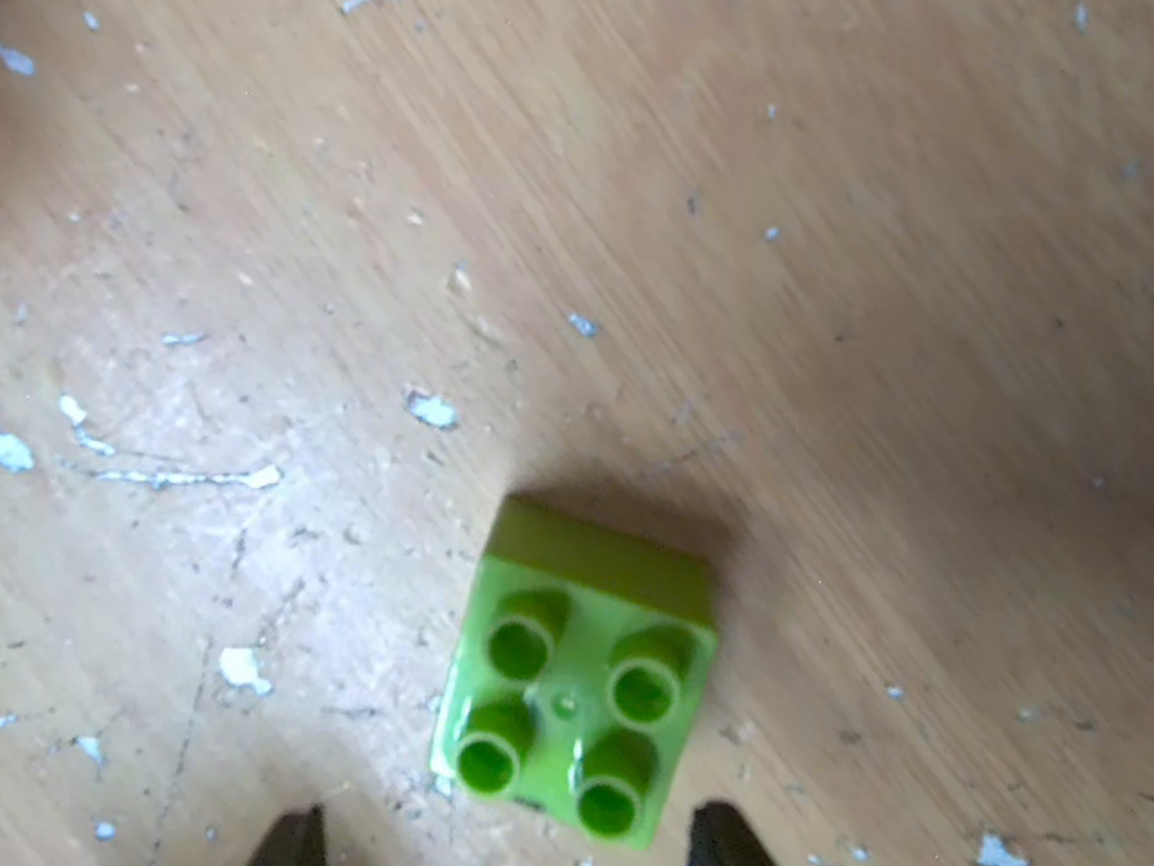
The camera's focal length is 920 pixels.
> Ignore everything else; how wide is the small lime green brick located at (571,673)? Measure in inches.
1.2 in.
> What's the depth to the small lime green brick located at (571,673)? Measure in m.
0.118 m.
